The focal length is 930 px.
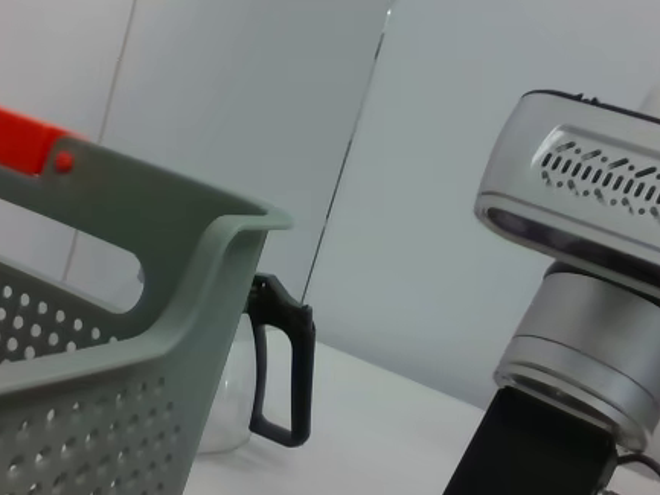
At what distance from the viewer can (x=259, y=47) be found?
745 millimetres

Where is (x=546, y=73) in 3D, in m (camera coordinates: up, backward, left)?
(0.162, -0.881, -0.201)

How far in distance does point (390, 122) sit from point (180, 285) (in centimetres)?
67.9

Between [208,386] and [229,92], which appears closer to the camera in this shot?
[208,386]

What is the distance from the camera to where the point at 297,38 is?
0.793 metres

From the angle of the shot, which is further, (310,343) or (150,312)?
(310,343)

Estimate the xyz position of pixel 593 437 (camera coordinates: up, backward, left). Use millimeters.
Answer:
(-68, -341, -94)

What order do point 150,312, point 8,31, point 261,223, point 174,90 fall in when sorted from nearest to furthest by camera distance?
point 261,223 → point 150,312 → point 8,31 → point 174,90

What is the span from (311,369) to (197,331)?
306 millimetres

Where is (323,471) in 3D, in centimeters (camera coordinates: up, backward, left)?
(-14.8, -61.8, 0.4)

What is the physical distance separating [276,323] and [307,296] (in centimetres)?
38.7

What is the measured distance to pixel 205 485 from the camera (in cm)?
54.1

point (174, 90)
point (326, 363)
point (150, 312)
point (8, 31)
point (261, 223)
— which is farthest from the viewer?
point (326, 363)

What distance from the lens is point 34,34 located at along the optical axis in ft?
1.735

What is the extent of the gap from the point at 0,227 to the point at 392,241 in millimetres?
462

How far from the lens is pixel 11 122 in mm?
396

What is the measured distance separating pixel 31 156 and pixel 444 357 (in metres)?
0.606

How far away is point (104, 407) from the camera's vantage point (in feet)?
0.824

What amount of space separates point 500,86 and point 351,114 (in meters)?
0.146

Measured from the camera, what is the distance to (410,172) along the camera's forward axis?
92.5cm

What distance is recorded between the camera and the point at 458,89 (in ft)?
2.972

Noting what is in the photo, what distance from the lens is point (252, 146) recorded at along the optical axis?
786 mm

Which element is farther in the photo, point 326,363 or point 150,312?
point 326,363
